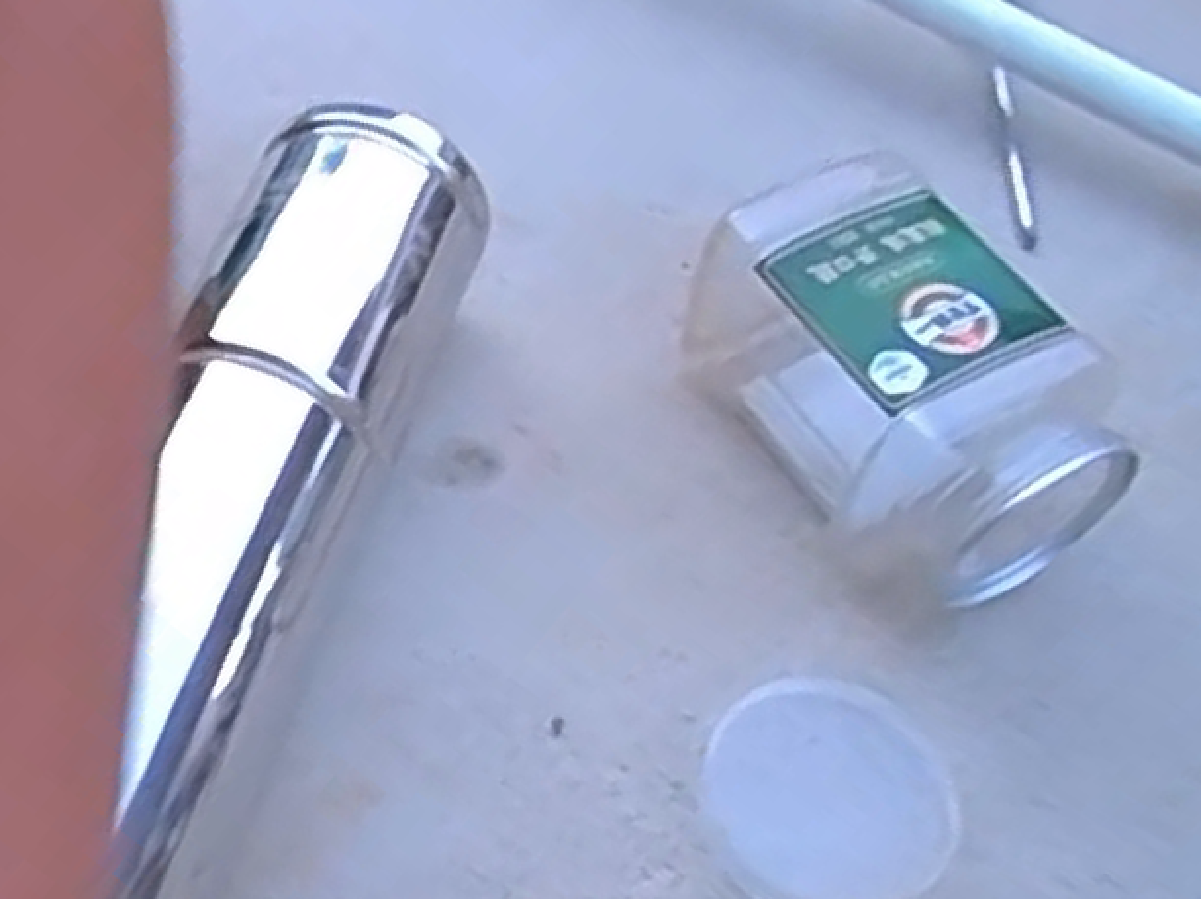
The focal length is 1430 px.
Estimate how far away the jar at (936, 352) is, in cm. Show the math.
Opposite edges: (729, 209), (1079, 540)
True size ≈ 17.5 cm
Size in the image = sqrt((1079 - 729)^2 + (540 - 209)^2) = 482 px
Distance from the camera = focal length * true size / size in the image = 1430 * 17.5 / 482 = 51.9 cm
